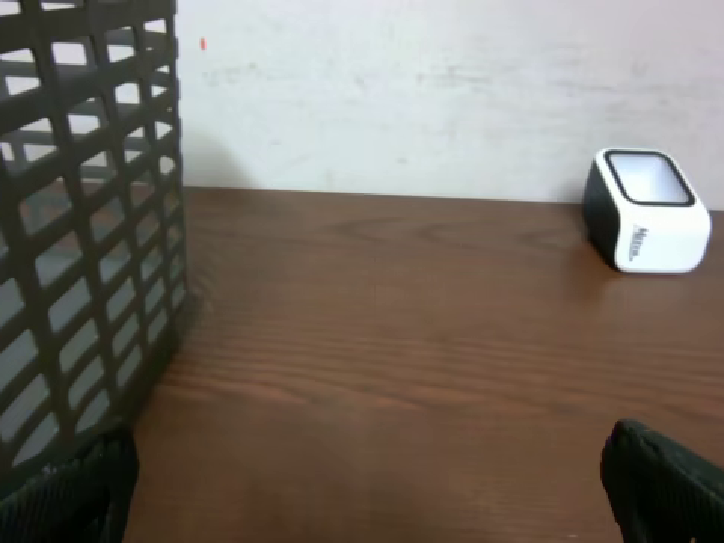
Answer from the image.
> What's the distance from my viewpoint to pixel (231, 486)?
The depth is 27.1 cm.
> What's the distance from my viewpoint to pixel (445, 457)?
The depth is 28.9 cm.
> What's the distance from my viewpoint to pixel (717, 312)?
The depth is 41.8 cm.
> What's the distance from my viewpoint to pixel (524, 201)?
The depth is 60.6 cm.
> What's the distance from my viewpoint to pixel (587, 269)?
The depth is 47.3 cm.
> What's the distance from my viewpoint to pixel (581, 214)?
The depth is 58.0 cm.
